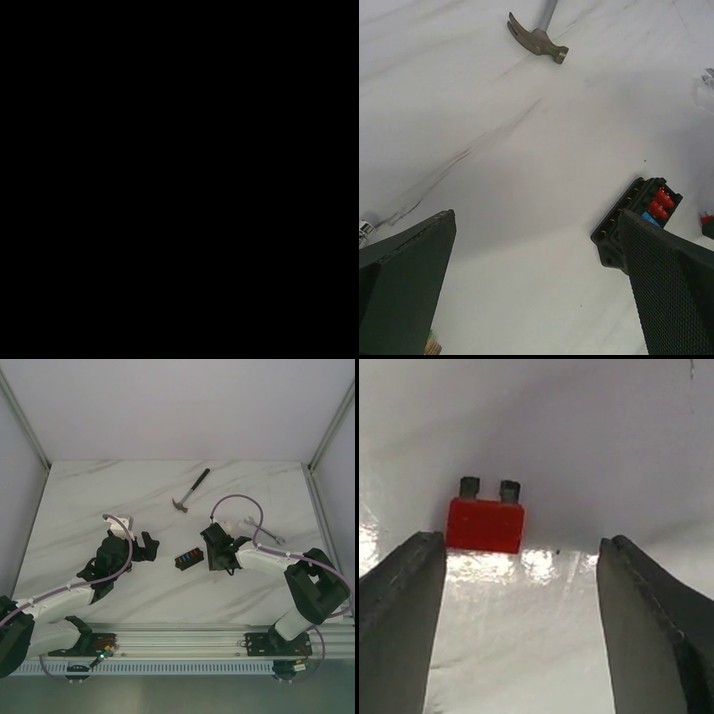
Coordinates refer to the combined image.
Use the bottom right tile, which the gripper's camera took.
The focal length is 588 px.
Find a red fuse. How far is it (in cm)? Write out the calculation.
Position in the image: (484, 522)
Edges: (448, 512), (524, 518)
Apparent size = sqrt((524 - 448)^2 + (518 - 512)^2) = 76 px
Actual size: about 1.9 cm
Distance from the camera = focal length * actual size / apparent size = 588 * 1.9 / 76 = 14.7 cm
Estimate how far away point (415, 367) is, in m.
0.135
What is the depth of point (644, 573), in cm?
11.2
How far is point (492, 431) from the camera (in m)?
0.141
